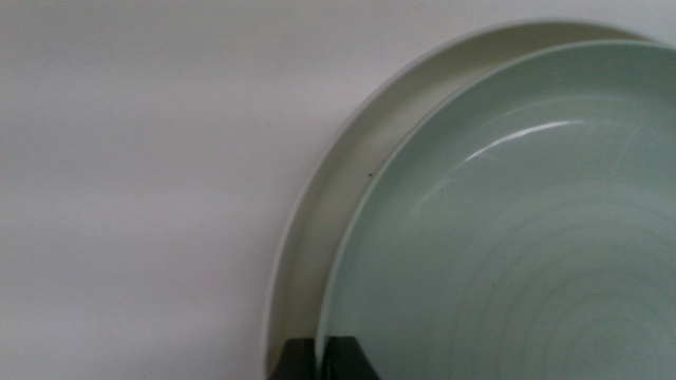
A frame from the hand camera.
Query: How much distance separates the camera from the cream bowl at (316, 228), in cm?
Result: approx. 13.9 cm
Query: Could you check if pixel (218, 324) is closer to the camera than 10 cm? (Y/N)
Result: N
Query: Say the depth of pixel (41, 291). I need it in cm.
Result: approx. 13.2 cm
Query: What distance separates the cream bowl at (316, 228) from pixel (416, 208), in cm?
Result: approx. 3.0 cm
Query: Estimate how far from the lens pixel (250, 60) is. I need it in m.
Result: approx. 0.137 m
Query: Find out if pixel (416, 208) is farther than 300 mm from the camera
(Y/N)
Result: N
